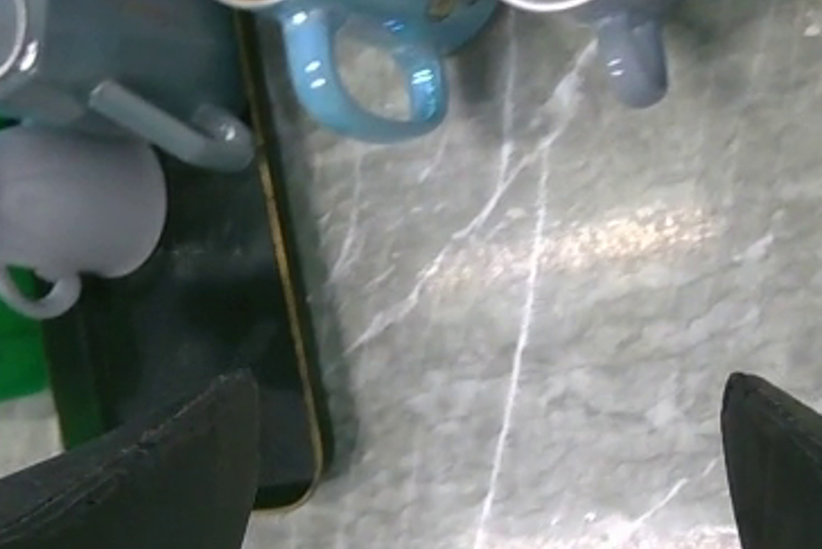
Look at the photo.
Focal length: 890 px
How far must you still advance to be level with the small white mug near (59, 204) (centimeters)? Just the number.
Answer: 22.1
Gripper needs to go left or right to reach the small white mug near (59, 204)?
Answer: left
